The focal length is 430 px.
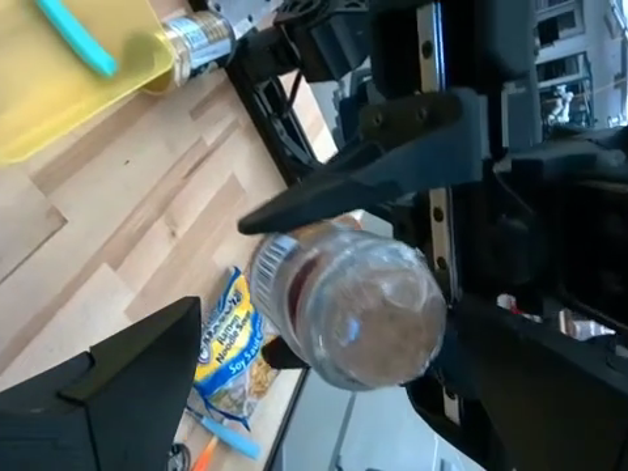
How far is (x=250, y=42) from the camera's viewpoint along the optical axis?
493 mm

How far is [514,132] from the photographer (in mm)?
148

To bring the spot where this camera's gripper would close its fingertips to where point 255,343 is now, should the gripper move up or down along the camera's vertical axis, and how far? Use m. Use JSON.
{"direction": "down", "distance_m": 0.094}

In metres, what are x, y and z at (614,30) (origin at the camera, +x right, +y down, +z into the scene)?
(2.640, -1.803, 3.837)

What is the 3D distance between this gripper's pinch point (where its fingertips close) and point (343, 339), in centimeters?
1.3

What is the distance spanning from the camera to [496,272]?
160 mm

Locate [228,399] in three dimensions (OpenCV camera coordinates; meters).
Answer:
(-0.085, 0.162, 0.412)

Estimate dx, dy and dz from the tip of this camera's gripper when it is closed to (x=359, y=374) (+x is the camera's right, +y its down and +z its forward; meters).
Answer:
(0.005, 0.012, -0.011)

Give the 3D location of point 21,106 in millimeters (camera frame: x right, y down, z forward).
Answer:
(-218, -96, 304)

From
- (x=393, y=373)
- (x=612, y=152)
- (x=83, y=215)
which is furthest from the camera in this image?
(x=83, y=215)

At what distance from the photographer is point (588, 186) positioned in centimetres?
13.6

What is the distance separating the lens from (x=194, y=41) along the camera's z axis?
38.7 cm

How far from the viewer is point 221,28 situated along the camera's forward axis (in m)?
0.424

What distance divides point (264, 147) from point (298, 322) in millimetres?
493

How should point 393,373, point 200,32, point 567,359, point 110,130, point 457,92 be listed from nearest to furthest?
1. point 567,359
2. point 393,373
3. point 457,92
4. point 110,130
5. point 200,32

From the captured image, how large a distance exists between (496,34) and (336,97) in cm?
165.0

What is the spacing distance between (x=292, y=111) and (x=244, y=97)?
0.088m

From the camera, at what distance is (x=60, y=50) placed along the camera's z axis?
0.334 m

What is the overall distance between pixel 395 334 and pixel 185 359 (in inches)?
1.90

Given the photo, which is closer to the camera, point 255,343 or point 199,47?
point 199,47

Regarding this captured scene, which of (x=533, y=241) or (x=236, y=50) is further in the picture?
(x=236, y=50)

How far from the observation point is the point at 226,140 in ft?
1.652

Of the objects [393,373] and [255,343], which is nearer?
[393,373]

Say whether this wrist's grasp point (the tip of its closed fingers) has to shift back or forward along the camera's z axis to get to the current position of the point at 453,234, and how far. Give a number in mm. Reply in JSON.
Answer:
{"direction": "forward", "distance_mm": 57}

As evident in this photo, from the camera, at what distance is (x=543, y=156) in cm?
14.8

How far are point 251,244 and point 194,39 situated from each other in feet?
0.778
